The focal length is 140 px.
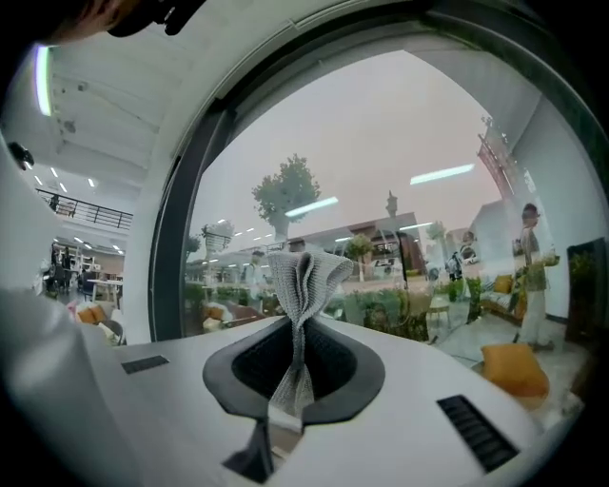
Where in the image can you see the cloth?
(301, 281)

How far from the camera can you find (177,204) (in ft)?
1.944

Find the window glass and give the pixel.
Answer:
(381, 143)

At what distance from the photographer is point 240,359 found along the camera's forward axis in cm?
7.6
